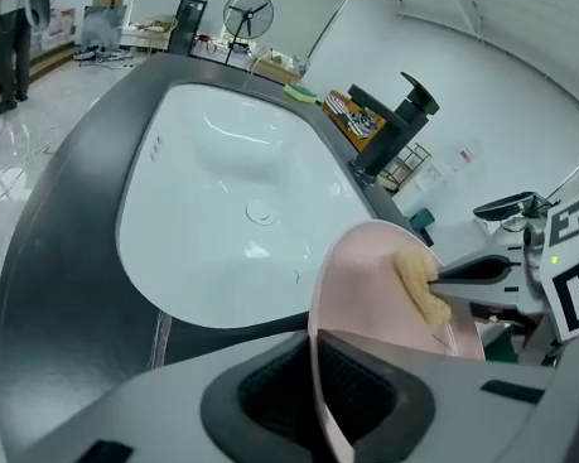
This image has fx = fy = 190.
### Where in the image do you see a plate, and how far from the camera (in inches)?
(368, 293), 6.3 in

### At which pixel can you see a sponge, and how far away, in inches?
(421, 288), 6.7 in

